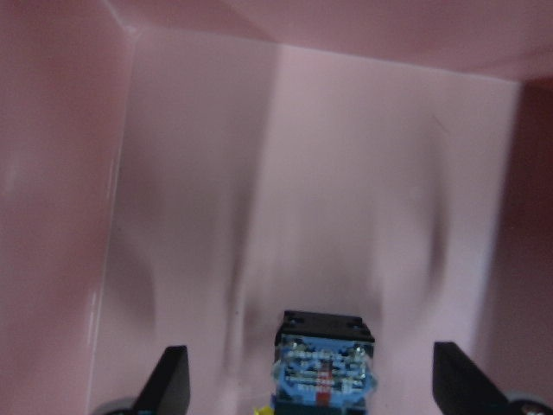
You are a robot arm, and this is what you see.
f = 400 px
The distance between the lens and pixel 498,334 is 0.166 m.
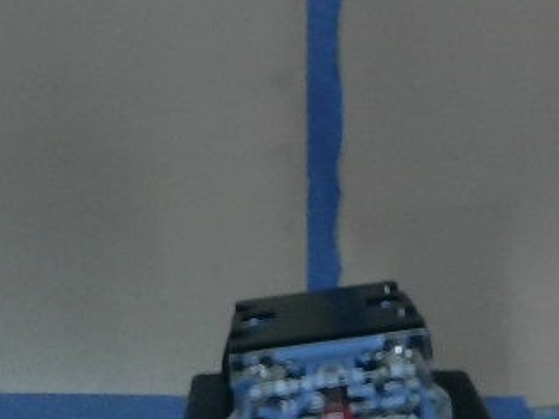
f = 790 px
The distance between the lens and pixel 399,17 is 0.212 m.
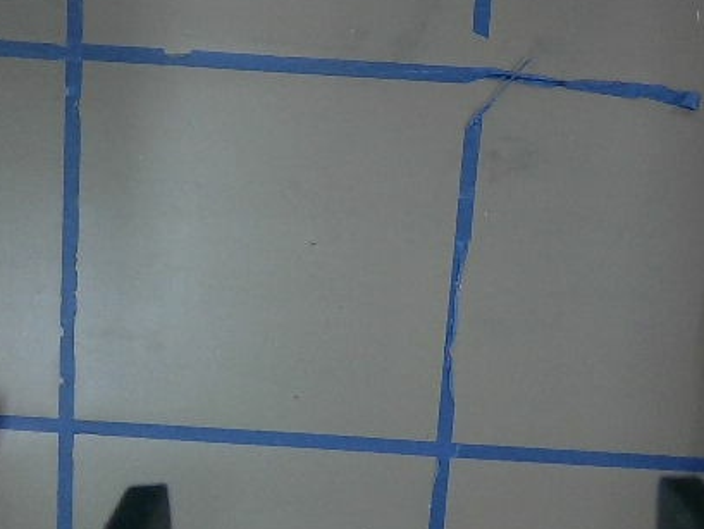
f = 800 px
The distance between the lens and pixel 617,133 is 0.482 m.
